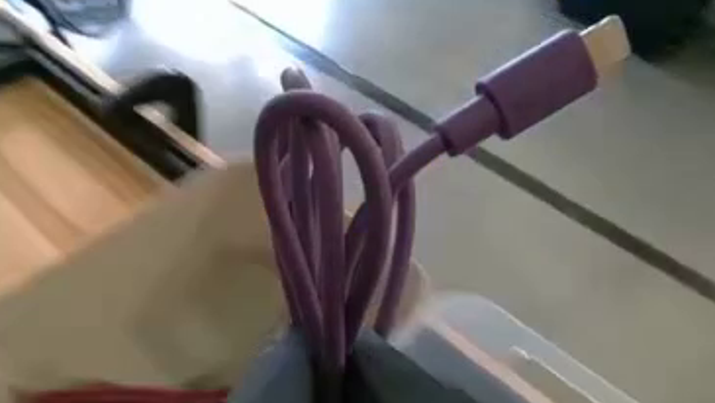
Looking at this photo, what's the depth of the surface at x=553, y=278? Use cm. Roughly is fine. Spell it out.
One hundred sixty-six centimetres.
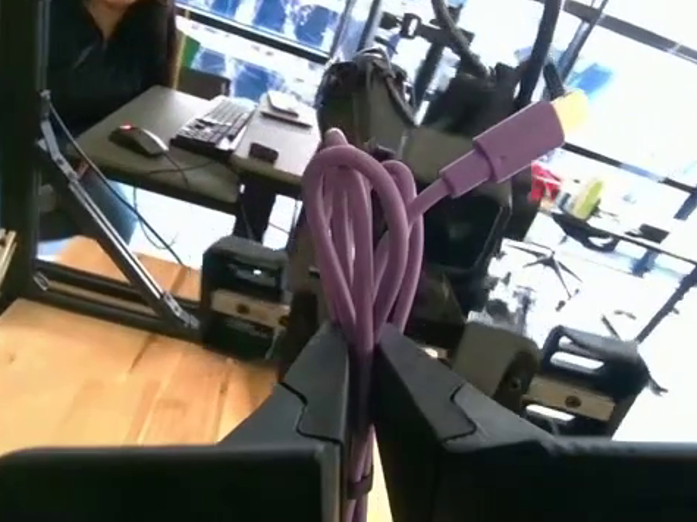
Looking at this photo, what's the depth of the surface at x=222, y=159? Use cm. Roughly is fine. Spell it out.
One hundred eleven centimetres.
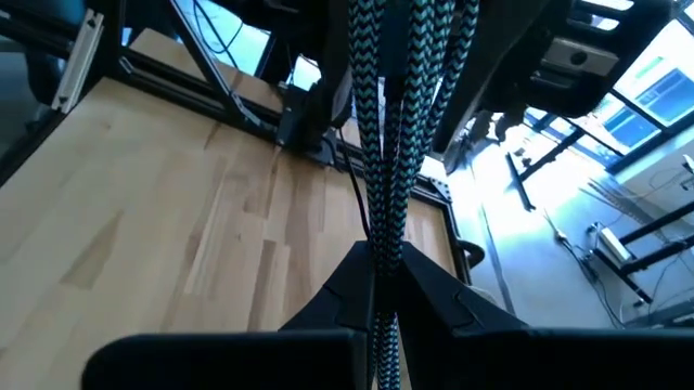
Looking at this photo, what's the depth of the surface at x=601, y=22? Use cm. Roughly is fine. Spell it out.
Fifteen centimetres.
